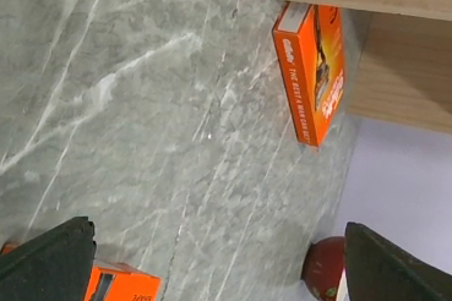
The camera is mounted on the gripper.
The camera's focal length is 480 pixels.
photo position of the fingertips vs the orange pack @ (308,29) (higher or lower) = lower
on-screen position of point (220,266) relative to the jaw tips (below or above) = below
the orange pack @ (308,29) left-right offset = 6cm to the right
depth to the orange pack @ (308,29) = 41cm
